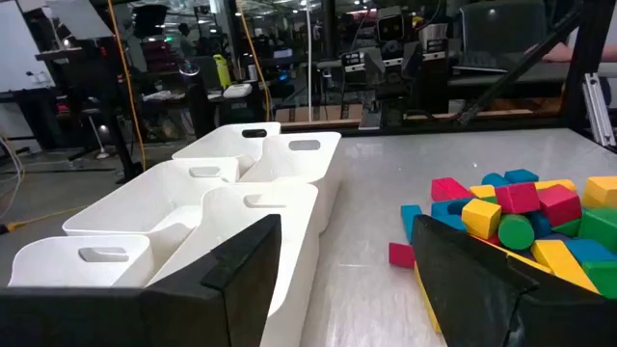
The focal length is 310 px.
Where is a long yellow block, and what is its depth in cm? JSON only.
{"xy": [549, 250], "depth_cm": 28.4}
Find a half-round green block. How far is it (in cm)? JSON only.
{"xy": [515, 232], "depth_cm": 30.9}
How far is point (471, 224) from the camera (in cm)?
33.5
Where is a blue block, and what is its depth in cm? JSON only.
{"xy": [408, 208], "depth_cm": 40.7}
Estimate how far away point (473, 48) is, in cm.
122.3
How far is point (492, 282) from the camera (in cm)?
6.4
